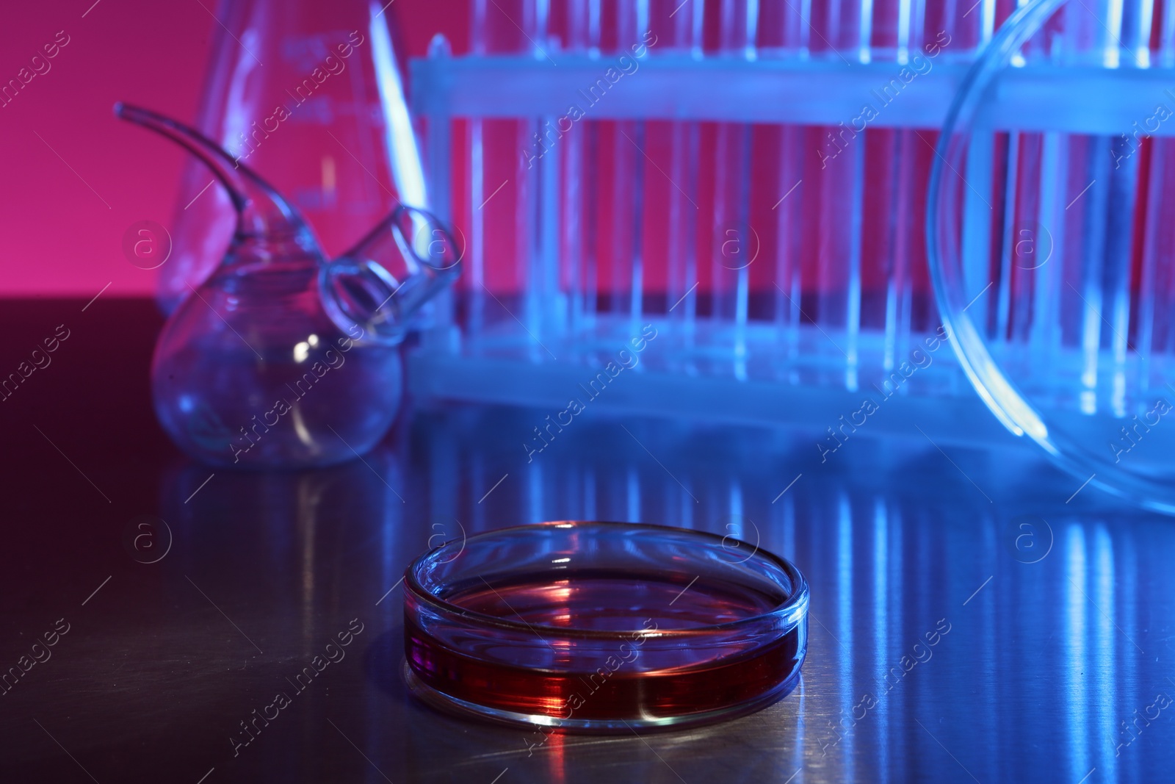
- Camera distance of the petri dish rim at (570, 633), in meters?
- 0.477 meters
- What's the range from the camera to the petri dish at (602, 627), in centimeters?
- 53.5 centimeters
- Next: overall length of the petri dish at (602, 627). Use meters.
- 0.100 meters
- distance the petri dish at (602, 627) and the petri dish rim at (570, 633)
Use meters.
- 0.059 meters
